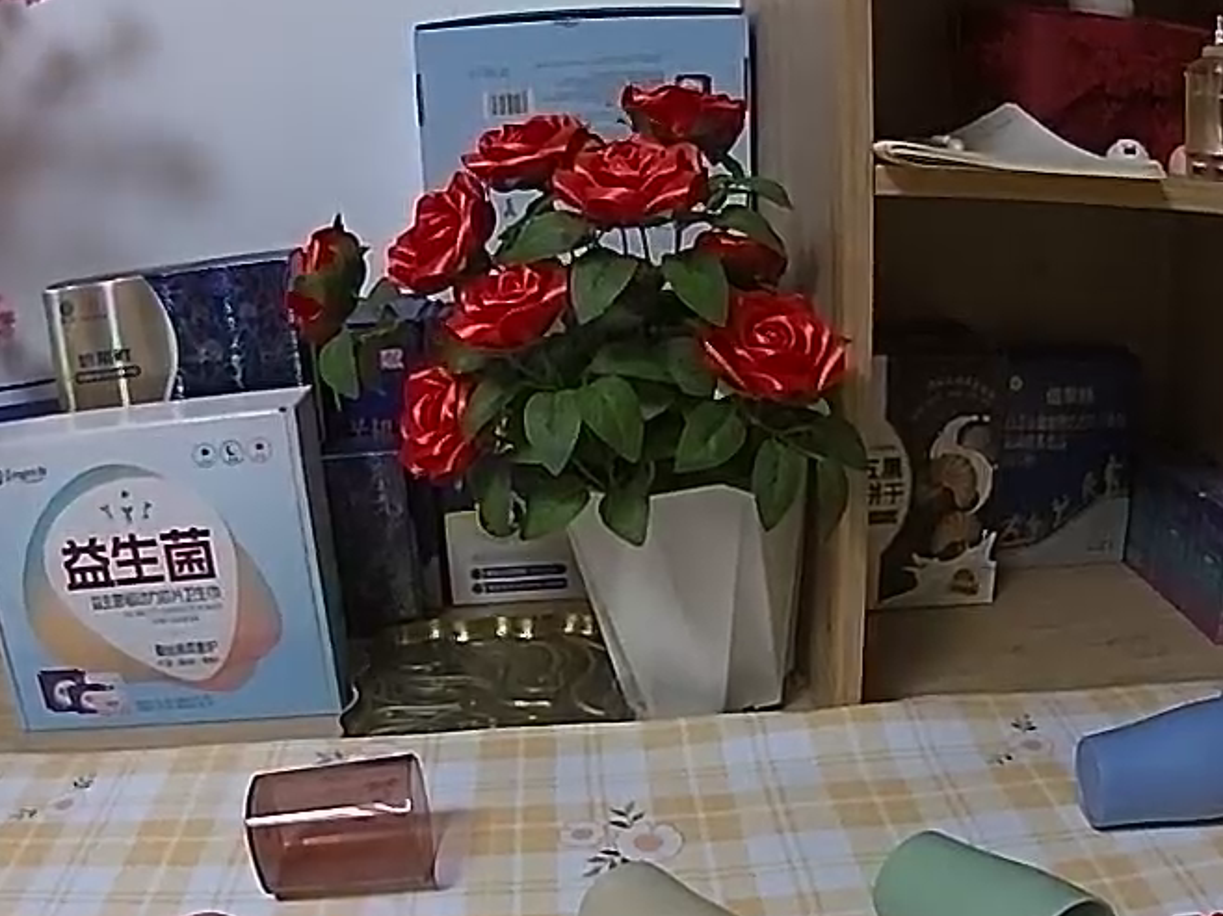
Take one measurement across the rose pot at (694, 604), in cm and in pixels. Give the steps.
Physical span ≈ 13.3 cm
Opposite edges: (597, 614), (795, 590)
Span in the image = sqrt((795 - 597)^2 + (614 - 590)^2) = 199 px
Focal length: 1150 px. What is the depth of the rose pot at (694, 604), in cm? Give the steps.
Distance from the camera = focal length * physical span / span in the image = 1150 * 13.3 / 199 = 76.9 cm
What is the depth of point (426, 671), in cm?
89.1
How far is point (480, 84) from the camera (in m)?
0.850
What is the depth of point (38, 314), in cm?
96.6
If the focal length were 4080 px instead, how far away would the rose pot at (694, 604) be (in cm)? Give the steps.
Distance from the camera = focal length * physical span / span in the image = 4080 * 13.3 / 199 = 272.7 cm
